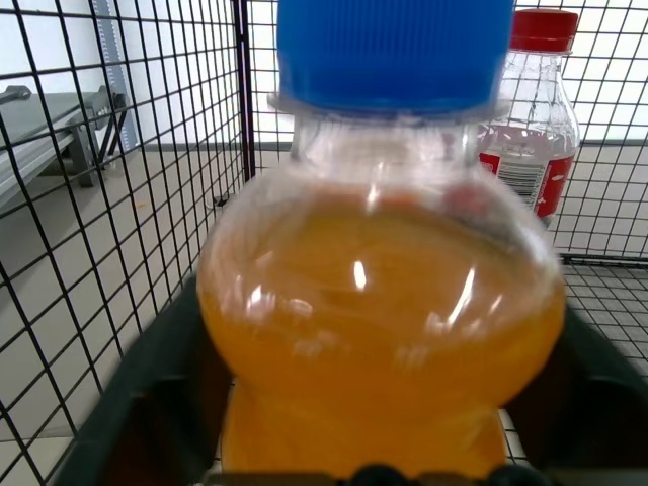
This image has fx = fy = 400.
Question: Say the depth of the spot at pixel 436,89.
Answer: ~6.3 cm.

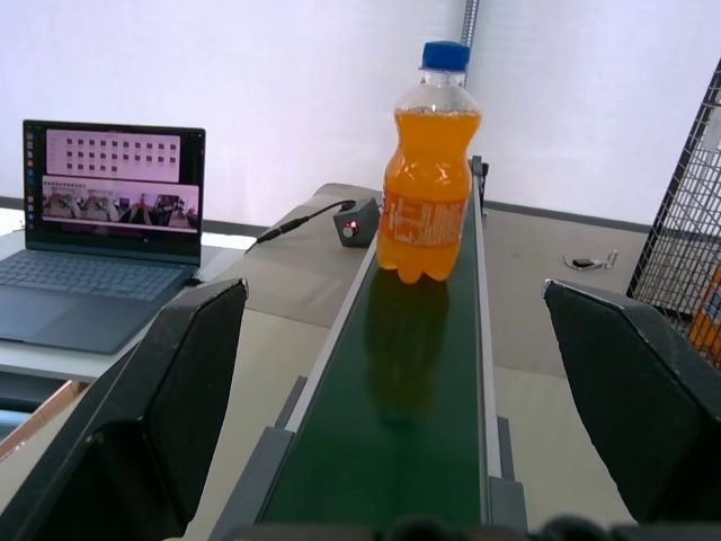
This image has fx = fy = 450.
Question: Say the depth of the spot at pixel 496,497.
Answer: ~16.7 cm.

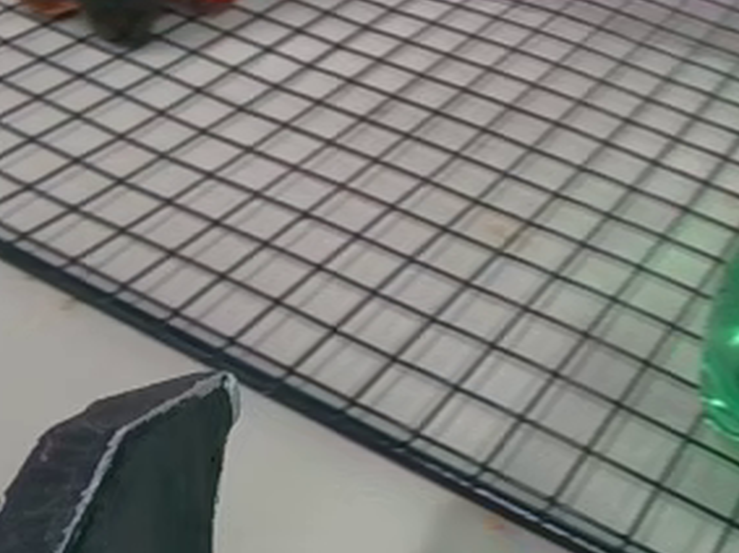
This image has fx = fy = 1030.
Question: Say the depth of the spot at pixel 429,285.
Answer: ~20.5 cm.

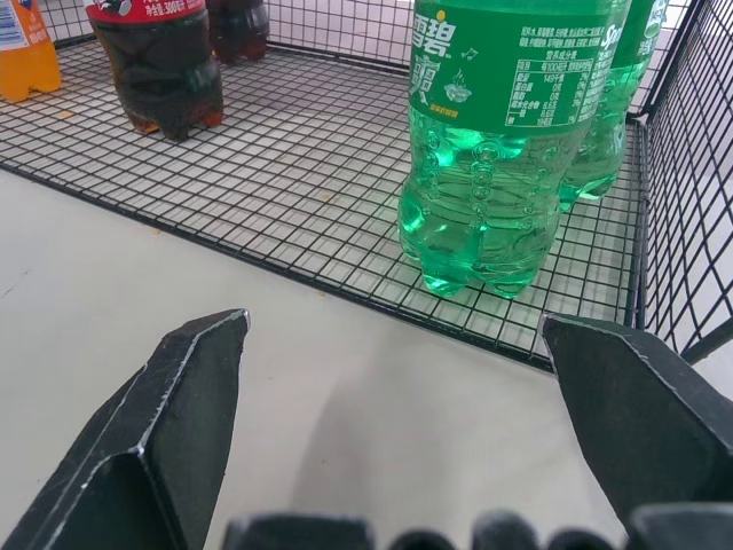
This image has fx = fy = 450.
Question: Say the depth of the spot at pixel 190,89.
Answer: ~27.1 cm.

